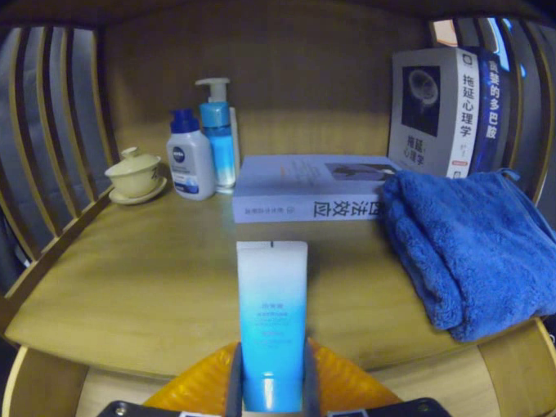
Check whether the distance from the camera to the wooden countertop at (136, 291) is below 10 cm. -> no
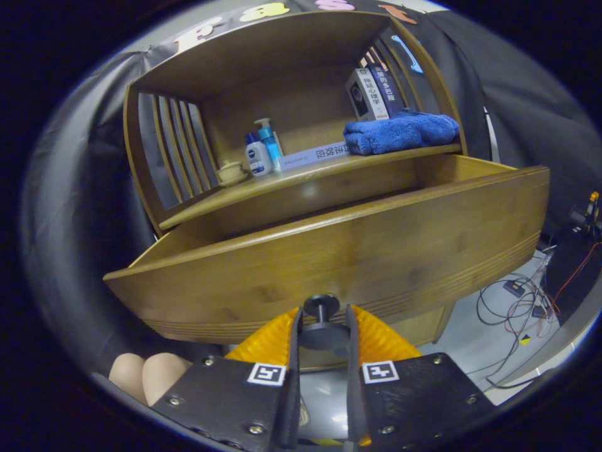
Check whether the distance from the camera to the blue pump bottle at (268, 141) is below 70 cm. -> yes
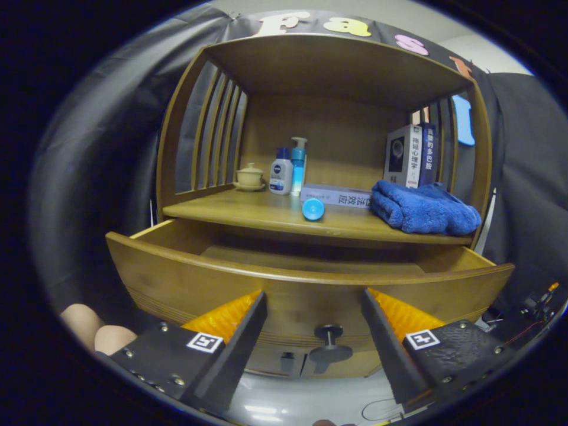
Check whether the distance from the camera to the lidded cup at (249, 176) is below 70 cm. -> yes
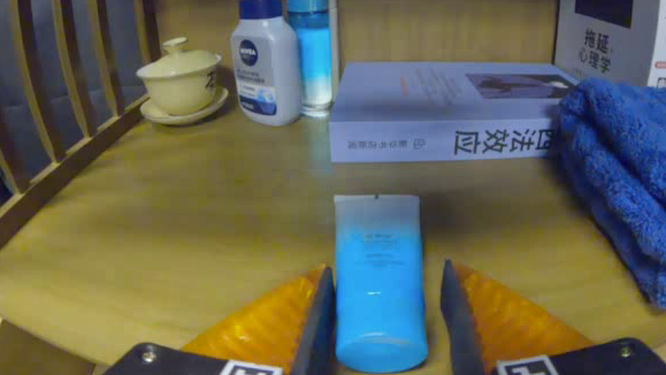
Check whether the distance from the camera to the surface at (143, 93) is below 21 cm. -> no
